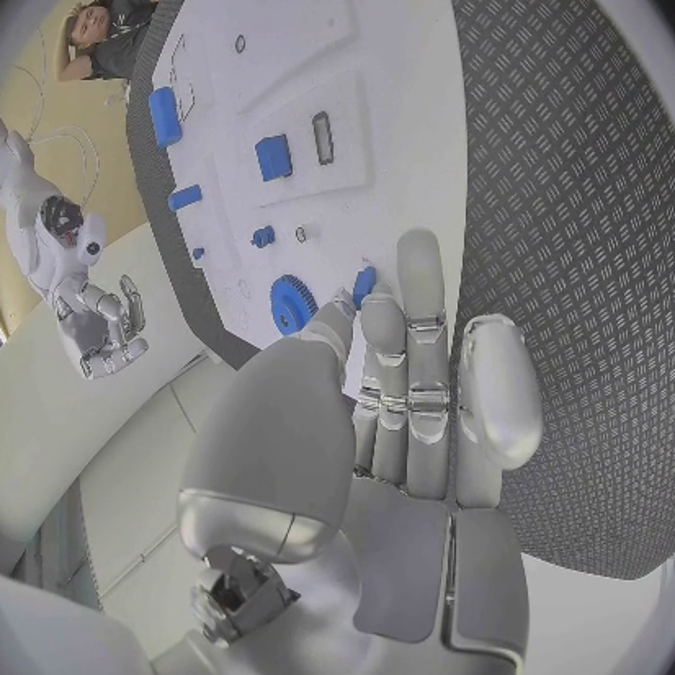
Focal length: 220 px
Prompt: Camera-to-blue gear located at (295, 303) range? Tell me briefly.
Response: About 19.9 cm from the camera.

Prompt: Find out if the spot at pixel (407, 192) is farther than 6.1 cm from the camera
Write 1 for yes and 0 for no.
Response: 1

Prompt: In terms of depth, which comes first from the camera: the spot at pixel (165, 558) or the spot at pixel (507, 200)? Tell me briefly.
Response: The closer one is the spot at pixel (507, 200).

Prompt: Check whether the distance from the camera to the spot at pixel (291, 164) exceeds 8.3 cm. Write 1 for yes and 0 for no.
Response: 1

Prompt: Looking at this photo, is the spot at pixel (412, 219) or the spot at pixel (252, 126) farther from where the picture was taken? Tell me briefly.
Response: I'd go with the spot at pixel (252, 126).

